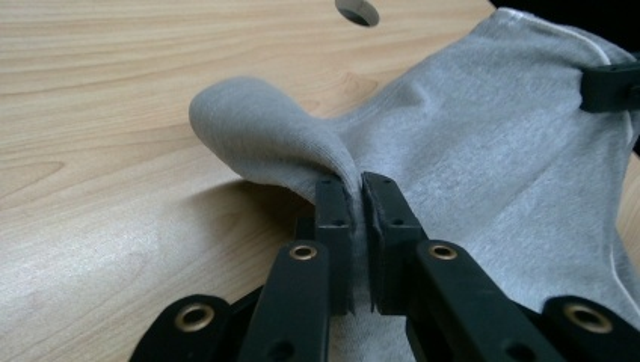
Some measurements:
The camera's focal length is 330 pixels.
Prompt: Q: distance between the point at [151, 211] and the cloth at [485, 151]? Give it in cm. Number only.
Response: 17.4

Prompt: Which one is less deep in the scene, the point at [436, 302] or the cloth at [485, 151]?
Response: point at [436, 302]

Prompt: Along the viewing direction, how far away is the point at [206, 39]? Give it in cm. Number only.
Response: 24.1

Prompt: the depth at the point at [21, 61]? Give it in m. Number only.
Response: 0.185

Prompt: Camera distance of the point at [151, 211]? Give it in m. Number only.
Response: 0.171

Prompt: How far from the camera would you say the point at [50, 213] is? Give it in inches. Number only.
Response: 6.1

